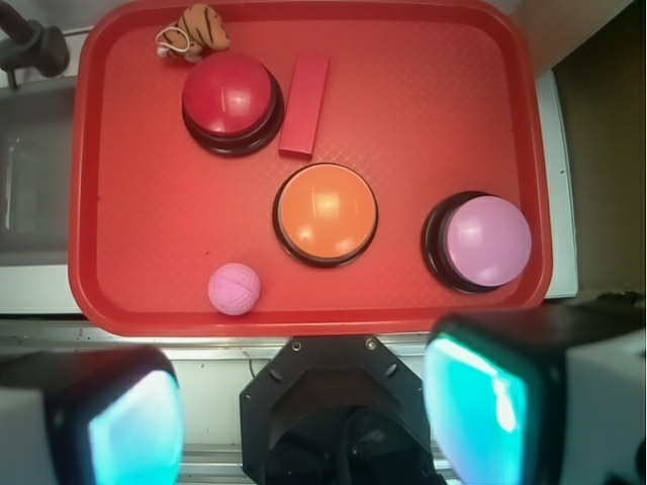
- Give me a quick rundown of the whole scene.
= A red tray holds three round dome buttons (red, orange and pink), a red rectangular block, a pink textured ball and a small tiger-striped toy. Part of a grey sink and tap shows on the left. The gripper's dark body and two fingers with glowing cyan faces are at the bottom.
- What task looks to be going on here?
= The gripper seems to be positioned over the tray to press or pick up something, but it isn't clear which.
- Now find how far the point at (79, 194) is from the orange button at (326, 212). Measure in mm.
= 205
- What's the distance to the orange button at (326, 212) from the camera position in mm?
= 252
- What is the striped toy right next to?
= the red dome button
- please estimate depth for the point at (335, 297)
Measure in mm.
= 282
